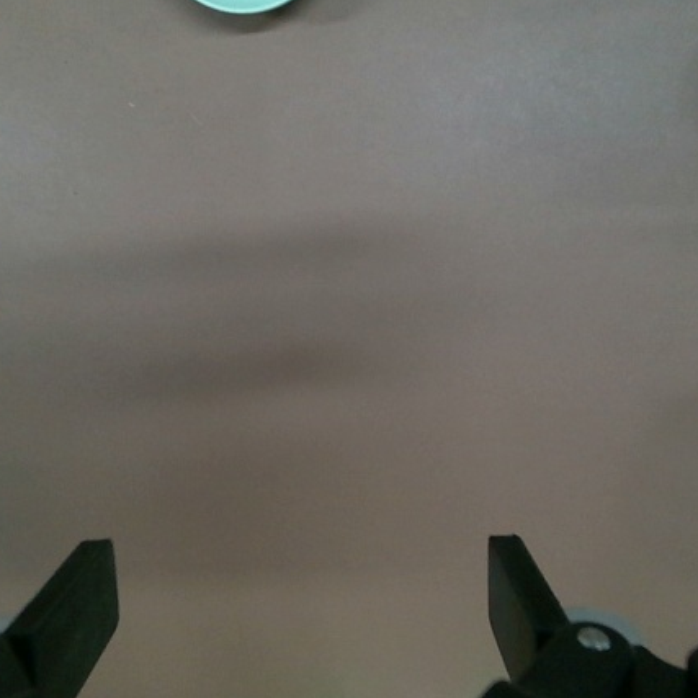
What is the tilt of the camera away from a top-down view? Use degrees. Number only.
17
